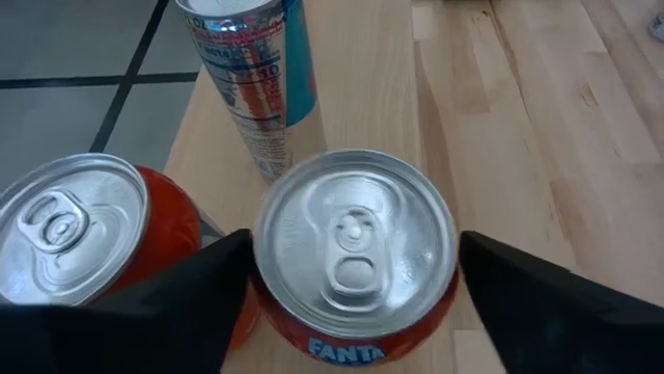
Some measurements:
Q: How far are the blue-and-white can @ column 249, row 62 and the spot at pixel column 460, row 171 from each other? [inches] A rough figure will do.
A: 13
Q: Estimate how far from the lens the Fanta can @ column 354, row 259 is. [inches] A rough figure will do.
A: 4
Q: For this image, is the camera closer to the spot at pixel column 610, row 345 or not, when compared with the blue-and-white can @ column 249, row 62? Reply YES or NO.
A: YES.
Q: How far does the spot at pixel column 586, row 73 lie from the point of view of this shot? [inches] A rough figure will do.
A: 18
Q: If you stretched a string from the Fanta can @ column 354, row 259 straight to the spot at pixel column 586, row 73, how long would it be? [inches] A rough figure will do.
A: 21
